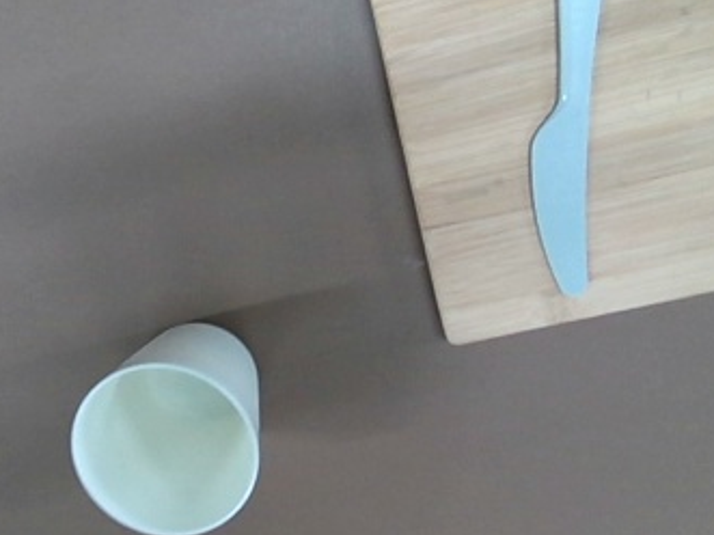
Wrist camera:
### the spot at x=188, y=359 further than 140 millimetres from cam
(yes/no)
yes

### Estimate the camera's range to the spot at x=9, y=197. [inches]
Roughly 14.8 inches.

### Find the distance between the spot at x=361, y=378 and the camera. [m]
0.400 metres or so.

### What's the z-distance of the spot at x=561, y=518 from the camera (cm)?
41.8 centimetres, roughly.

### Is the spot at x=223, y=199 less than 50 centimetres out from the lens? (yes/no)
yes

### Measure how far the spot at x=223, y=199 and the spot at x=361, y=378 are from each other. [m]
Best guess: 0.107 metres.

